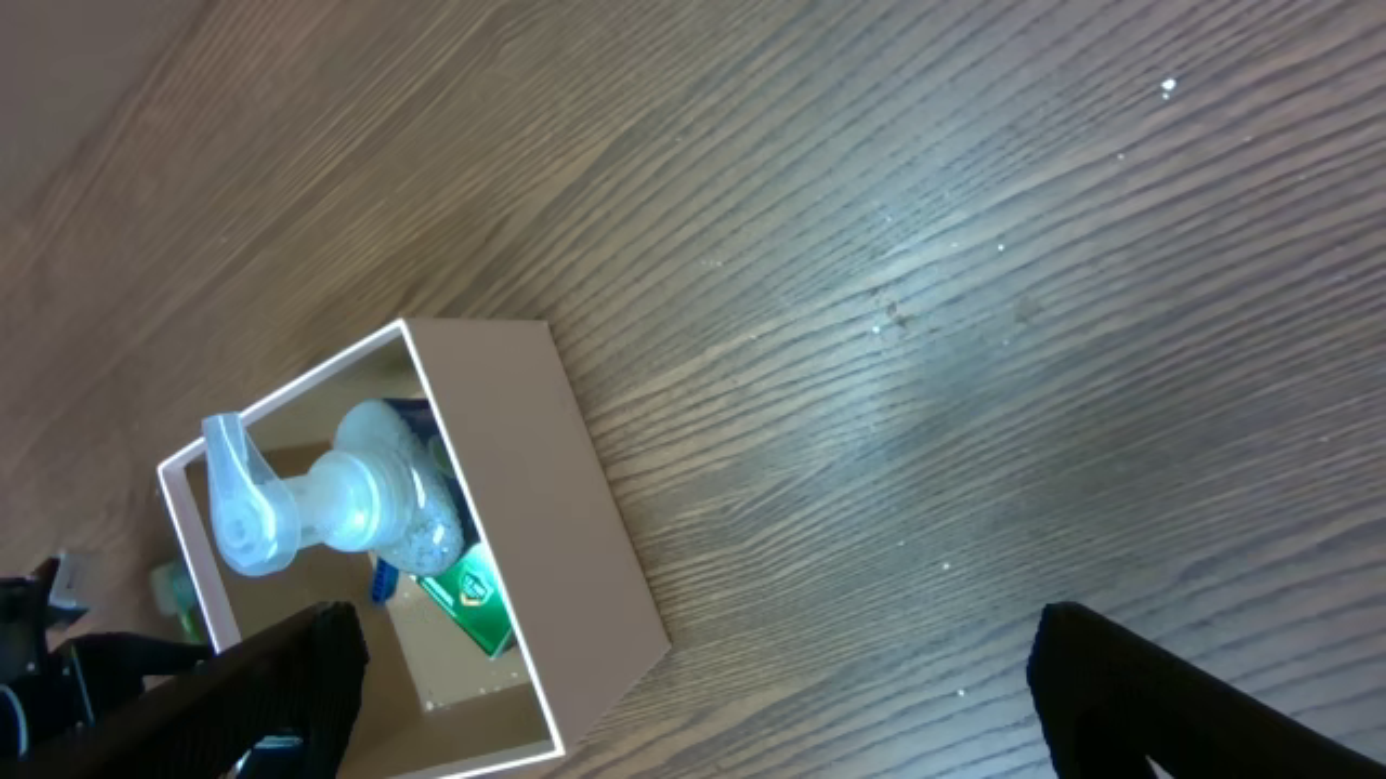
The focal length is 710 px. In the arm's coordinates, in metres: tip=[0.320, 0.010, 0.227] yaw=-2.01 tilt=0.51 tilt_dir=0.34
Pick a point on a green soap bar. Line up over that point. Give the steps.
Green soap bar: at (464, 591)
Where the gripper would land: (883, 429)
Gap right in the image ≈ -0.213 m
Gap up in the image ≈ -0.095 m
Image right, in the arm's axes = (cos(yaw), sin(yaw)) = (cos(-2.01), sin(-2.01)) = (-0.425, -0.905)
Image up, in the arm's axes = (-sin(yaw), cos(yaw)) = (0.905, -0.425)
Move = gap right × image right + gap up × image up = -0.213 × (-0.425, -0.905) + (-0.095) × (0.905, -0.425) = (0.005, 0.233) m
Goal = tip + move = (0.320, 0.010) + (0.005, 0.233) = (0.325, 0.243) m
Length of the move = √(0.005² + 0.233²) = 0.233 m
Already lined up (within 0.02 m)? 0.233 ≥ 0.02, so no
